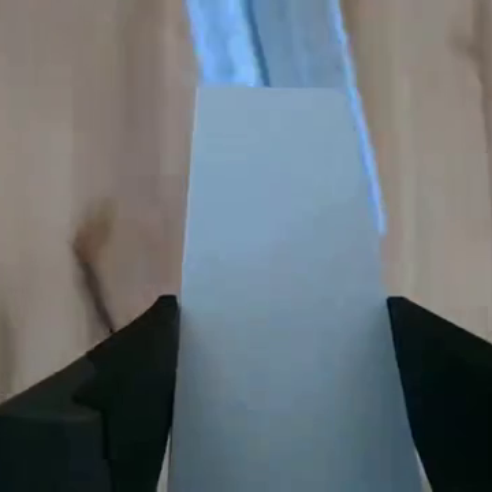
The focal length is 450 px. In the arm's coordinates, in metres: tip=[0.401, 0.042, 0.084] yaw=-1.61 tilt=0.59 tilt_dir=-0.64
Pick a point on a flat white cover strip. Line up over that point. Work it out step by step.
Flat white cover strip: pixel (282, 275)
Where the gripper would land: (285, 322)
Error right in the image ≈ -0.005 m
Error up in the image ≈ 0.011 m
Image right, in the arm's axes = (cos(yaw), sin(yaw)) = (cos(-1.61), sin(-1.61)) = (-0.039, -0.999)
Image up, in the arm's axes = (-sin(yaw), cos(yaw)) = (0.999, -0.039)
Move = error right × image right + error up × image up = -0.005 × (-0.039, -0.999) + 0.011 × (0.999, -0.039) = (0.011, 0.005) m
New position = tip + move = (0.401, 0.042) + (0.011, 0.005) = (0.412, 0.047) m
Length of the move = √(0.011² + 0.005²) = 0.012 m
Lined up before moving (within 0.02 m)? 0.012 < 0.02, so yes
